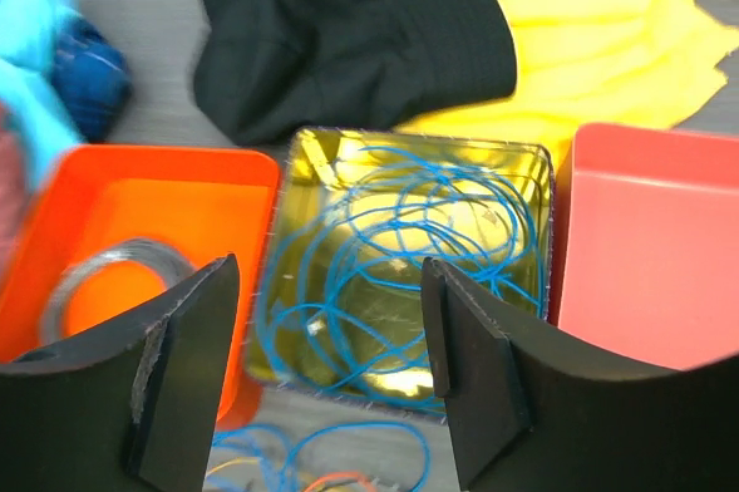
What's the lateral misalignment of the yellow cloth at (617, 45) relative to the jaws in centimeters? 19.4 to the right
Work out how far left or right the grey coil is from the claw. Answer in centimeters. 14.0 to the left
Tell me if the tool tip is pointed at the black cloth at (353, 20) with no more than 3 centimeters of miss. No.
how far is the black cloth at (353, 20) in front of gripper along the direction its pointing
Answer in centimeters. 27.2
